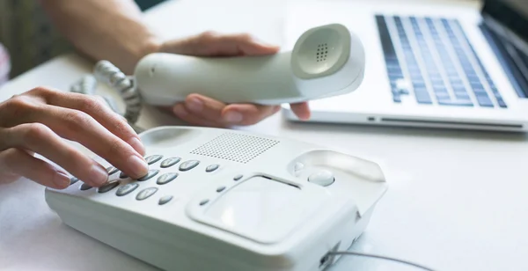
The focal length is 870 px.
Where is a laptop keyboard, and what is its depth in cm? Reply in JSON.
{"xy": [435, 63], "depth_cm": 99.8}
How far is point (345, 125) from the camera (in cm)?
91.6
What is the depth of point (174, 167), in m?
0.754
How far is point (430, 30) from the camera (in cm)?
110.2
